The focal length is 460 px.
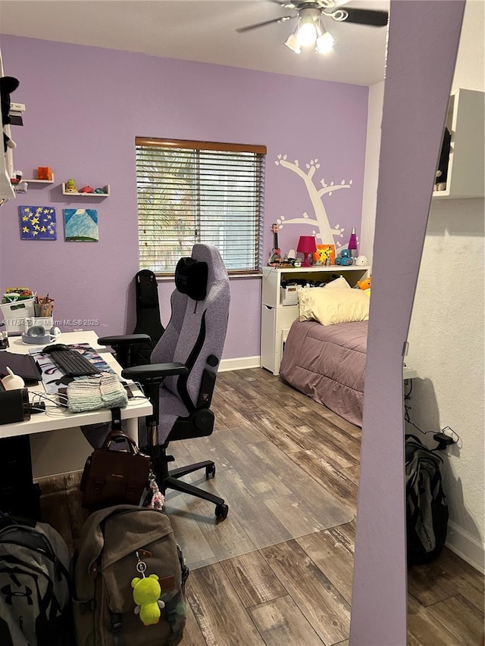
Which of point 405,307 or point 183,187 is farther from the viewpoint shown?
point 183,187

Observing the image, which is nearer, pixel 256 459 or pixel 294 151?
pixel 256 459

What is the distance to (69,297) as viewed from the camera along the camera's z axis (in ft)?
12.5

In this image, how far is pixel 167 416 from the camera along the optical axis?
199 cm

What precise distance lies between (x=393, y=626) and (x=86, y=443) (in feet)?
5.99

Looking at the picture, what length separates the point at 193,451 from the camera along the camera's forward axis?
9.37 ft

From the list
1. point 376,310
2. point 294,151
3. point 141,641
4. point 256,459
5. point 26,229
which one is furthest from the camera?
point 294,151

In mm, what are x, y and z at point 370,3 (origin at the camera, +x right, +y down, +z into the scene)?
(793, -1973, 2857)

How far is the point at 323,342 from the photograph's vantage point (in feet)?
12.4

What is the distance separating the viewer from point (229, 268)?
14.5ft

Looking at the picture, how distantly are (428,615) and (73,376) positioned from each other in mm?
1449

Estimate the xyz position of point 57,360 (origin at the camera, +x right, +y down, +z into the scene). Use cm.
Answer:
(-81, 17, 204)

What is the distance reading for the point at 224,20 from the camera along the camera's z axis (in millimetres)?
3039

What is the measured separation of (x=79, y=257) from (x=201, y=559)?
265 cm

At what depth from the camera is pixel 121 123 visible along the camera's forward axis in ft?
12.2

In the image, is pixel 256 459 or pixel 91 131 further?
pixel 91 131

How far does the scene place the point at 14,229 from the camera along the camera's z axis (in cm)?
353

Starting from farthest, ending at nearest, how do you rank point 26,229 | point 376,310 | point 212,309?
point 26,229, point 212,309, point 376,310

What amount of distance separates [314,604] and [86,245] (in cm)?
308

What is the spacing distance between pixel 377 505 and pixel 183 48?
11.9 ft

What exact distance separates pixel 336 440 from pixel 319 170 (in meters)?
2.68

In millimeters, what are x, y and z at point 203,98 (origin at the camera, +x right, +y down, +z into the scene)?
(-332, -1908, 3939)

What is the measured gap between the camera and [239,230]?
4395mm
